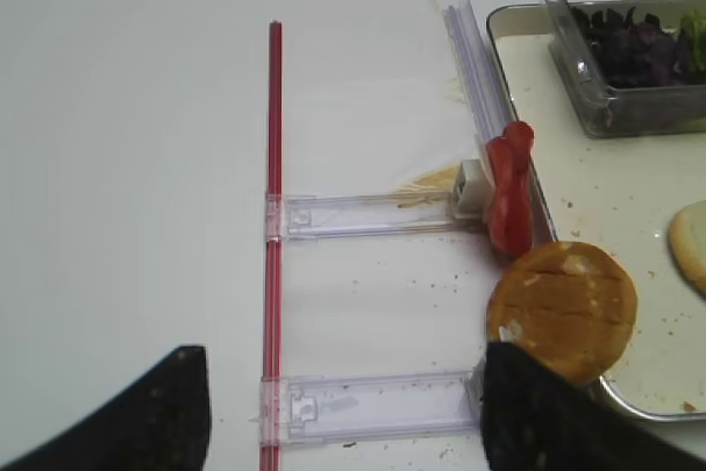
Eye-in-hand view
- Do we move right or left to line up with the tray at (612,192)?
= right
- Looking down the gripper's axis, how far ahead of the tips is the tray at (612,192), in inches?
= 11.7
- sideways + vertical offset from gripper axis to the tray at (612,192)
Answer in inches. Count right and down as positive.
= 7.7, 1.6
